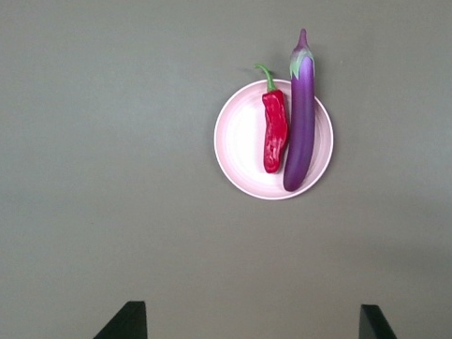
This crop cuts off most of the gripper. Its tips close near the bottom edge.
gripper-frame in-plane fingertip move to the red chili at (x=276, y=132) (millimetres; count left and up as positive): [-10, 115]
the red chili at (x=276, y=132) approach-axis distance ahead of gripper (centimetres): 43.3
